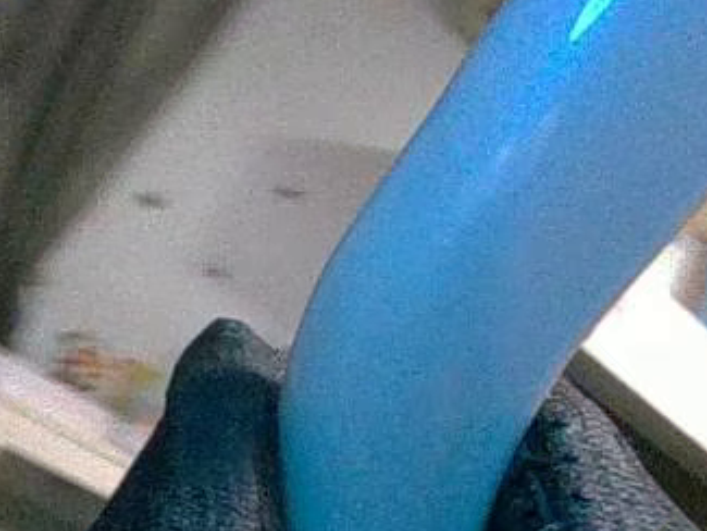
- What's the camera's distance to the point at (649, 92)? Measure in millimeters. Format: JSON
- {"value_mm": 70}
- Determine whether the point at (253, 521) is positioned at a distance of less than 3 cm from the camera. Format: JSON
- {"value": false}
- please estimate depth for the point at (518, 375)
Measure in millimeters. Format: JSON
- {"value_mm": 70}
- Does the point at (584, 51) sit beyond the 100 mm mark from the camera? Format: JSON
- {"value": false}
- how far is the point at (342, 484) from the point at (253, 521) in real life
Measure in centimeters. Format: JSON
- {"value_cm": 1.1}
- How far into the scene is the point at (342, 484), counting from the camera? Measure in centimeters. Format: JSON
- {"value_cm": 7.1}
